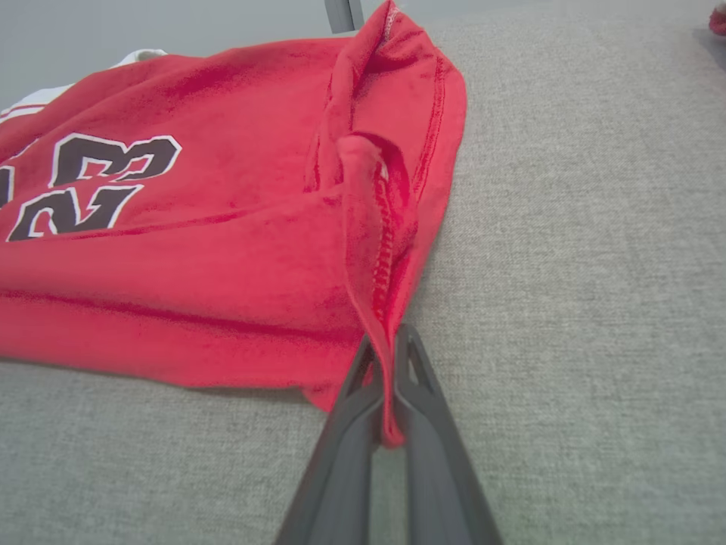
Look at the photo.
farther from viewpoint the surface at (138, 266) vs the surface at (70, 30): surface at (70, 30)
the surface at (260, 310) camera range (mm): 121
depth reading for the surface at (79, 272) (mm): 145
